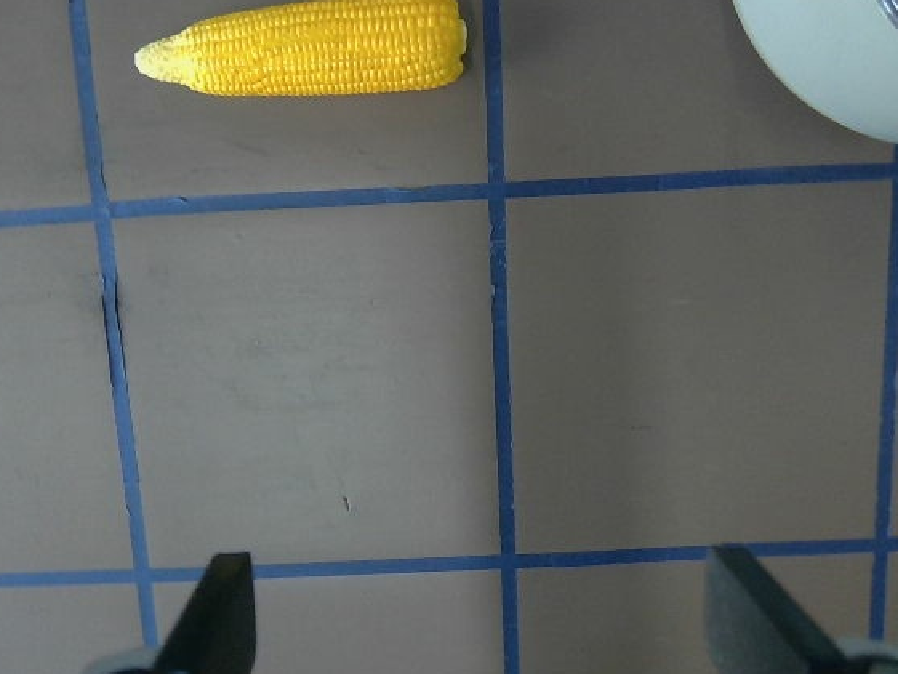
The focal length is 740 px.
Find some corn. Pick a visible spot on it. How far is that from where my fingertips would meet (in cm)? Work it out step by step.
Where the fingertips would meet: at (473, 566), depth ≈ 16.0 cm
Corn: at (399, 40), depth ≈ 38.7 cm
Forward = object depth - fingertip depth = 38.7 - 16.0 = 22.7 cm
Right of the fingertips ≈ -2.2 cm
Down from the fingertips ≈ -19.2 cm
Straight-line distance = √(forward² + right² + down²) = √(22.7² + (-2.2)² + (-19.2)²) = 29.8 cm
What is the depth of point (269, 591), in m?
0.487
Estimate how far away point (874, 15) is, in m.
0.309
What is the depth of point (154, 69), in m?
0.408
